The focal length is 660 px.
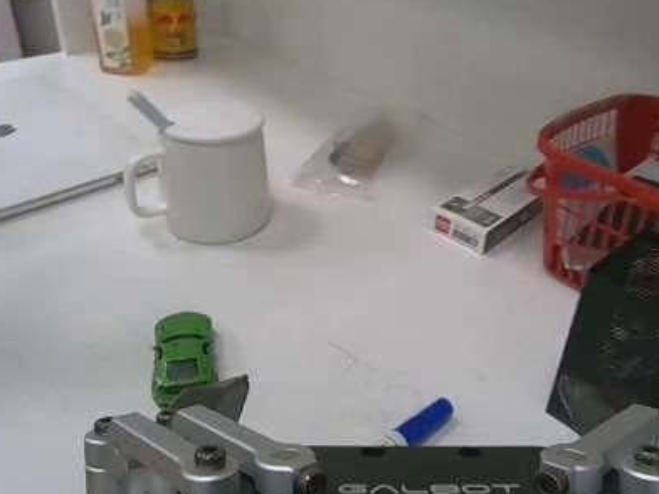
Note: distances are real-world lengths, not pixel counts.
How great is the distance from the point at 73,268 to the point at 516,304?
0.344 metres

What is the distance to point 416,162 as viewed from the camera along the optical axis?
0.694 meters

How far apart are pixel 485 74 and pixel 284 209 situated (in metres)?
0.276

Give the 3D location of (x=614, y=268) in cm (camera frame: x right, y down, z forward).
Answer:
(16.8, 1.2, 37.8)

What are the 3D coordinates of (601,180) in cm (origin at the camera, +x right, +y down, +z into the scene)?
(18.3, -4.5, 43.1)

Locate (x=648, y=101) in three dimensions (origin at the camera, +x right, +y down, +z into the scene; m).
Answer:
(0.277, -0.127, 0.550)

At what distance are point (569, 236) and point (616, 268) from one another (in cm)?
11.1

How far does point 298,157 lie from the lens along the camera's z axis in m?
0.698

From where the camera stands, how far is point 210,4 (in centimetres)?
105.2

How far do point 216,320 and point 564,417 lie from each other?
243mm

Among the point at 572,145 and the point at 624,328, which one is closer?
the point at 624,328

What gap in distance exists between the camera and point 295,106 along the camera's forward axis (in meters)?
0.815

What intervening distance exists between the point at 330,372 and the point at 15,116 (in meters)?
0.502

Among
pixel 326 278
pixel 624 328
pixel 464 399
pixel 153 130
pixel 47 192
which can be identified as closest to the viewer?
pixel 624 328

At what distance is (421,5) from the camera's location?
73.4cm

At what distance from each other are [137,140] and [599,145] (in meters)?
0.454

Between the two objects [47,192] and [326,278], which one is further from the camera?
[47,192]

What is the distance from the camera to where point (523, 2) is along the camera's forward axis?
63.5 centimetres

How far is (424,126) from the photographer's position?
2.522ft

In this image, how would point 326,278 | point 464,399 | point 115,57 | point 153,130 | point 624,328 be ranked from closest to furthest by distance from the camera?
1. point 624,328
2. point 464,399
3. point 326,278
4. point 153,130
5. point 115,57

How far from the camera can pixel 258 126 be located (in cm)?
52.7

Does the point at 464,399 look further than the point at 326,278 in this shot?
No

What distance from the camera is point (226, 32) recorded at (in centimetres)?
105.4
